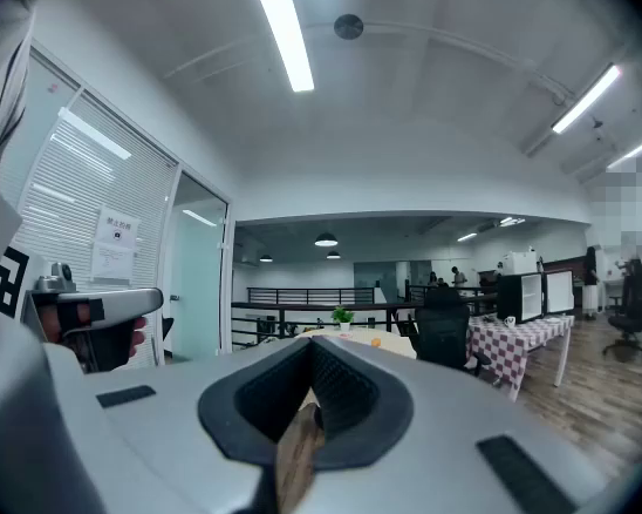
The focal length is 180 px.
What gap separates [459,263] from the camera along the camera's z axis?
687.1 centimetres

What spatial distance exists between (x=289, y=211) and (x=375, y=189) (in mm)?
1182

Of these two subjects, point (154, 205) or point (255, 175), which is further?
point (255, 175)

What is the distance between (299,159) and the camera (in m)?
2.403

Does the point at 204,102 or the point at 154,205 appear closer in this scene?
the point at 154,205

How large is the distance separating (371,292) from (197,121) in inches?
320.38

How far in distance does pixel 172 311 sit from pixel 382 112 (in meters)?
4.278

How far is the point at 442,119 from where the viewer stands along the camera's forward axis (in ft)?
6.834

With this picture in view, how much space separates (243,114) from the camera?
2.055 meters

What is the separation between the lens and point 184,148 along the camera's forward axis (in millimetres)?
1358

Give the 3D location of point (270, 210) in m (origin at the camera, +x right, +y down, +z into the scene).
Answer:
(-0.704, -0.644, 2.317)

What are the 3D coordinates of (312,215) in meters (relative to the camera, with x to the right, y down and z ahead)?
(-0.112, -0.545, 2.245)

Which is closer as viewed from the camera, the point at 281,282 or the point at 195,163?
the point at 195,163

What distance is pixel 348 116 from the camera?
227.4 cm

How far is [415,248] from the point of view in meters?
7.407

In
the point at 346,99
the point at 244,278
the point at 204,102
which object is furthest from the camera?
the point at 244,278

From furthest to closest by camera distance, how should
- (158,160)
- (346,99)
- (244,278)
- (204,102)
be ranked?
(244,278)
(346,99)
(204,102)
(158,160)

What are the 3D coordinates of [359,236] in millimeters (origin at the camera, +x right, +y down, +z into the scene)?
(1728, -924, 7812)

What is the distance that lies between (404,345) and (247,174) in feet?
9.720

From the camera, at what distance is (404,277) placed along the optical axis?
7.691 m

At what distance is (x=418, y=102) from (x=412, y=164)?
3.328ft

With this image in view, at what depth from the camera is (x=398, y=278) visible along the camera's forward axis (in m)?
7.710

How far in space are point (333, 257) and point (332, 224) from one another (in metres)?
1.368
